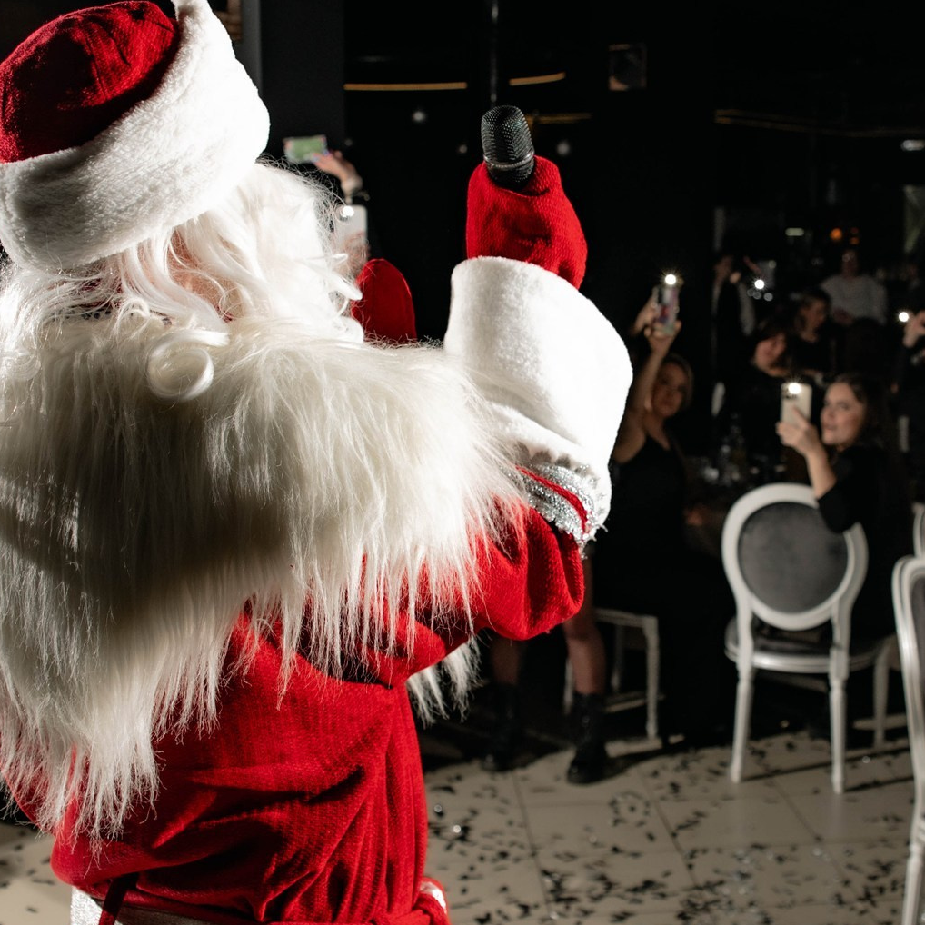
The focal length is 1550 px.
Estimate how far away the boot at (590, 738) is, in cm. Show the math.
Opposite edges: (598, 693), (586, 784)
Physical span ≈ 30.0 cm
Apparent span = √((598 − 586)² + (784 − 693)²) = 92 px
Distance from the camera = focal length × physical span ÷ apparent span = 1550 × 30.0 ÷ 92 = 505.4 cm
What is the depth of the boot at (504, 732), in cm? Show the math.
Opposite edges: (510, 683), (501, 771)
Physical span ≈ 29.6 cm
Apparent span = √((510 − 501)² + (771 − 683)²) = 88 px
Distance from the camera = focal length × physical span ÷ apparent span = 1550 × 29.6 ÷ 88 = 521.4 cm
